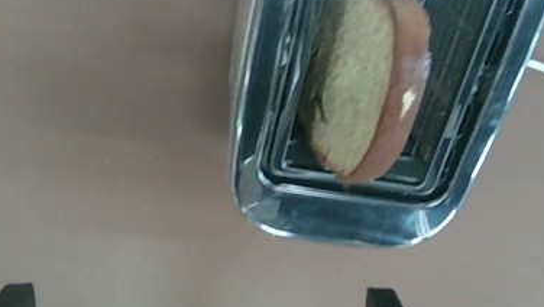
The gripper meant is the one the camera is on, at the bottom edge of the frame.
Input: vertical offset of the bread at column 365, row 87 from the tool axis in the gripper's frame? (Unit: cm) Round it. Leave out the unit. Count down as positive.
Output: -5
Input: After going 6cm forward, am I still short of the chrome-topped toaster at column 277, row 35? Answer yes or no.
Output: Yes.
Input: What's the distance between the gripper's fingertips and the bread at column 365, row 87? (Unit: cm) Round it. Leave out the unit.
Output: 14
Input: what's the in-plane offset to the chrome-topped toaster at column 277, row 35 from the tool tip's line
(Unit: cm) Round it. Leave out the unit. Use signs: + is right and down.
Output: [3, -8]
